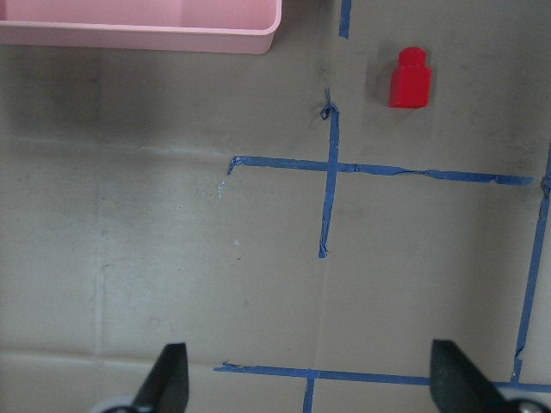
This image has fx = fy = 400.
Checking the red brick at pixel (410, 78) against the spot at pixel (534, 323), the one with less depth is the red brick at pixel (410, 78).
The spot at pixel (113, 228) appears at a camera distance of 44.5 centimetres.
The depth of the spot at pixel (477, 284) is 45.4 centimetres.
Seen from the camera, the spot at pixel (154, 190) lies at a depth of 43.9 centimetres.
Along the camera's viewing axis, the spot at pixel (325, 97) is 42.6 centimetres out.
